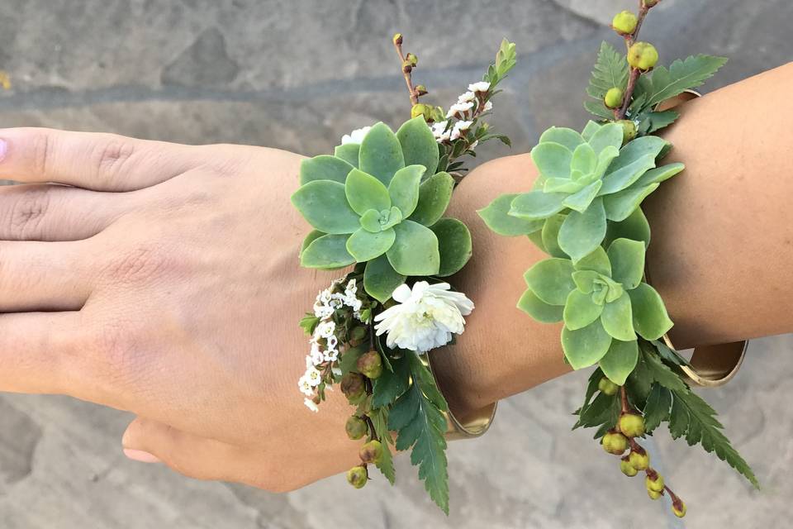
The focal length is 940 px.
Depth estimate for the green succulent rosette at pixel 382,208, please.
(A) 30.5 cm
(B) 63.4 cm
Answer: A
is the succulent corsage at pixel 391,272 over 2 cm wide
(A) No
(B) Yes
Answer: B
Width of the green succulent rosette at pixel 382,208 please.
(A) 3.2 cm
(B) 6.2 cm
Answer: B
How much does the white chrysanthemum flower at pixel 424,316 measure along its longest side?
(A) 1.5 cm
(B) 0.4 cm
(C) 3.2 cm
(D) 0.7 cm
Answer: C
